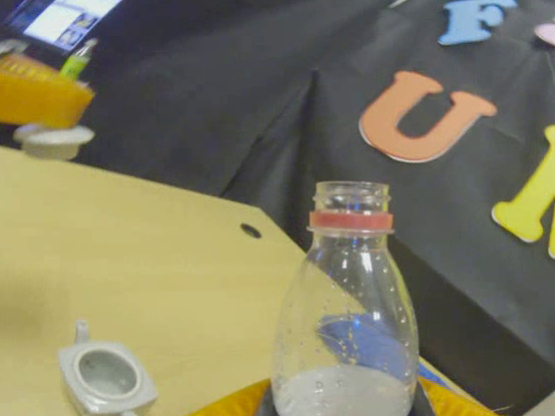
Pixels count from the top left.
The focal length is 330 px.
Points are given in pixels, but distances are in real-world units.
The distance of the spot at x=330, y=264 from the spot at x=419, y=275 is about 62cm.
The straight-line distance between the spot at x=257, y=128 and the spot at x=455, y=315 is 74cm.
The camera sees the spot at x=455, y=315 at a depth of 56cm.
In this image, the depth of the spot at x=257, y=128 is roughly 91cm.
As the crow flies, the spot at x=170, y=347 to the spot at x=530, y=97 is 88cm.
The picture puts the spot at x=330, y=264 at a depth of 10cm.
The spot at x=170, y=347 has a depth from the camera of 28cm.
